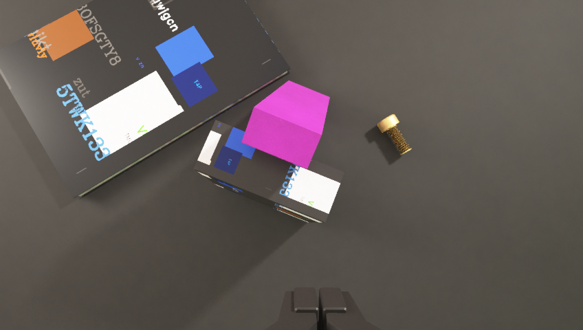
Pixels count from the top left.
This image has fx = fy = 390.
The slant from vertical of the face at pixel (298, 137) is 62°.
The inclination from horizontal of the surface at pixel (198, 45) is 0°.
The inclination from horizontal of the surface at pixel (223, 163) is 0°.
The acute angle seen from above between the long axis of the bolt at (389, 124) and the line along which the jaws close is 59°.
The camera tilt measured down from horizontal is 81°.
